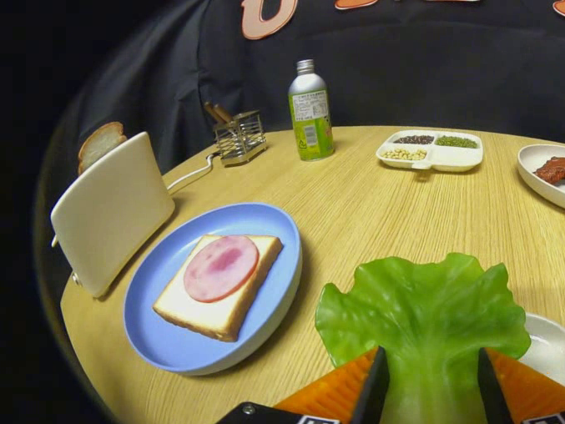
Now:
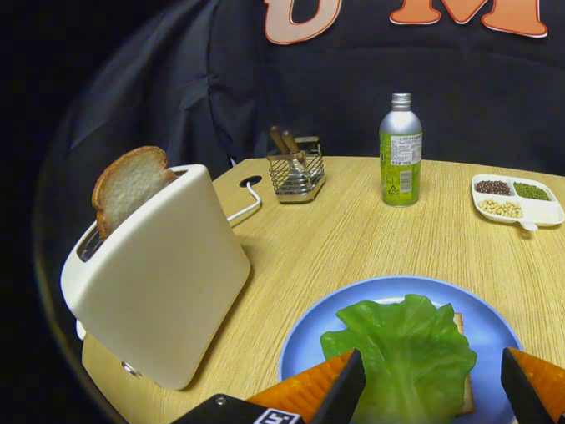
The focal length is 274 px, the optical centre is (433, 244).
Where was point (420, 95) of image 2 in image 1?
[368, 68]
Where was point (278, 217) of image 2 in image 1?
[218, 177]
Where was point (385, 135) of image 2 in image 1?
[290, 96]
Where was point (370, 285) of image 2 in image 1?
[224, 211]
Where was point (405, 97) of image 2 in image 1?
[308, 62]
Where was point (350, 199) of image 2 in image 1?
[277, 158]
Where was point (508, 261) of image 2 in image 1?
[382, 201]
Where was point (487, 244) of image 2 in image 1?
[371, 188]
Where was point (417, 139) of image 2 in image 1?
[318, 96]
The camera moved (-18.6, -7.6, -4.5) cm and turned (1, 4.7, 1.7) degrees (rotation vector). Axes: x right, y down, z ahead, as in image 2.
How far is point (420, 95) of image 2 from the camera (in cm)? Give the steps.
Match in image 1: (368, 68)
Lens distortion: too large to triangulate
Estimated depth ~ 56.3 cm
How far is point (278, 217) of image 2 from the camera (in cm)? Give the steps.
Match in image 1: (218, 177)
Lens distortion: too large to triangulate
Estimated depth ~ 38.5 cm
